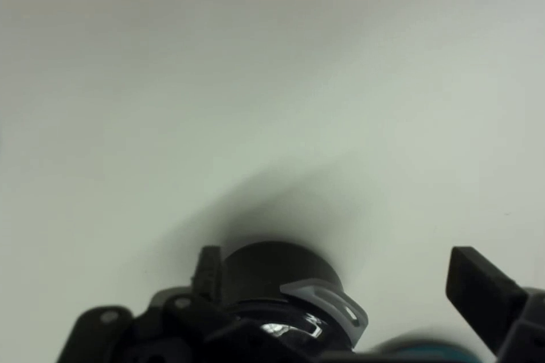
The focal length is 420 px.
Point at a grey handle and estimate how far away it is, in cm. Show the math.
Pixel: (314, 291)
Opposite edges: (298, 281), (364, 330)
Apparent size = sqrt((364 - 298)^2 + (330 - 281)^2) = 82 px
True size ≈ 5.4 cm
Distance = focal length * true size / apparent size = 420 * 5.4 / 82 = 27.7 cm
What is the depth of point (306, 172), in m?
0.306
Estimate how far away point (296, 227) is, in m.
0.329
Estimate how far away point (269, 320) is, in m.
0.253
